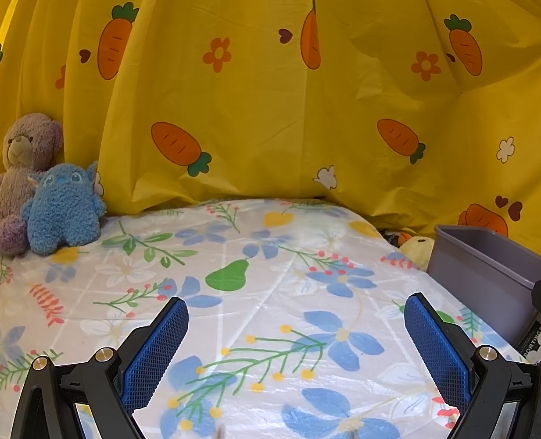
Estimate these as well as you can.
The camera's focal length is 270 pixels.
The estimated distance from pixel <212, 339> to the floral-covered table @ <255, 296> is nine centimetres.
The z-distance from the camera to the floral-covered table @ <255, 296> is thirty-five centimetres.
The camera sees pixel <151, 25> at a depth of thirty-eight centimetres.
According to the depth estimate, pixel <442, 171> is sixty-five centimetres from the camera.
